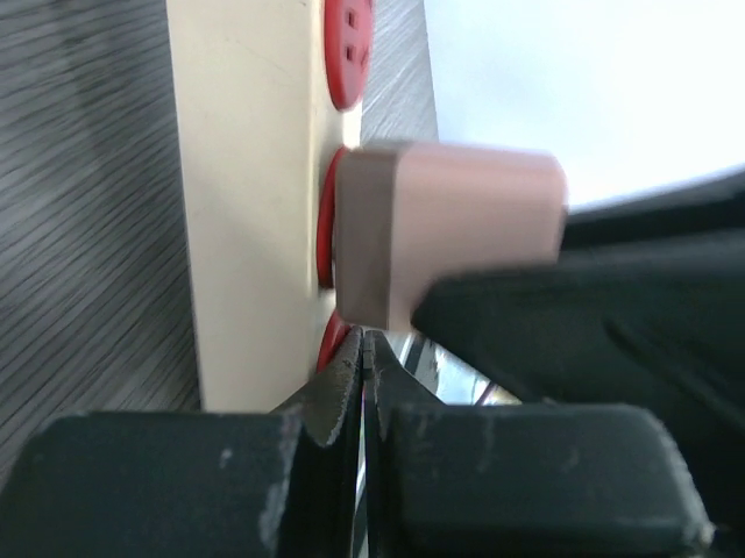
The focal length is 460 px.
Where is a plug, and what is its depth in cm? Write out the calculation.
Location: (444, 234)
Opposite edges: (334, 237), (560, 237)
Size in pixels = 560 - 334 = 226 px
Physical size ≈ 4.5 cm
Distance from the camera = focal length × physical size / size in pixels = 460 × 4.5 / 226 = 9.2 cm
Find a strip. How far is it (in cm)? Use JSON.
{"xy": [245, 209], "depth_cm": 9.5}
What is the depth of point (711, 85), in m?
0.37
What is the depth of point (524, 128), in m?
0.44
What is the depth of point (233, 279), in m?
0.10
